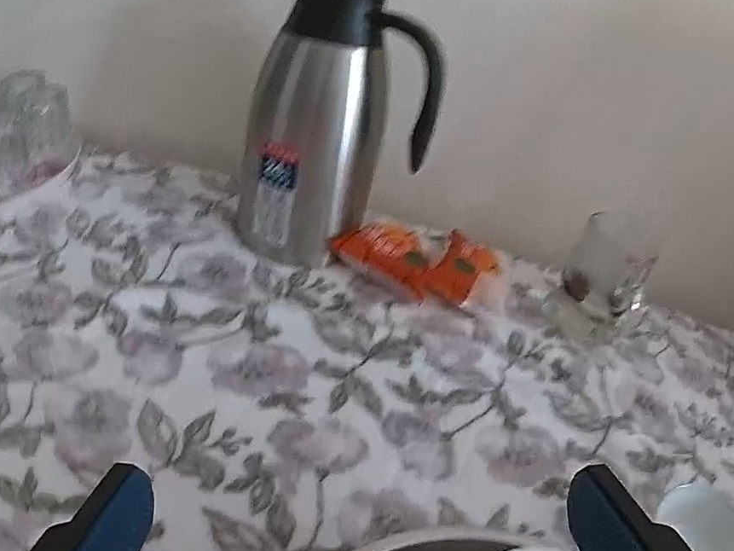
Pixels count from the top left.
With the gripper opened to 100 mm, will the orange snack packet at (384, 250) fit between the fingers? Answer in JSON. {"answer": true}
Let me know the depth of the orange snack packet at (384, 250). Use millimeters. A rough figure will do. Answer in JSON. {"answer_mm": 478}
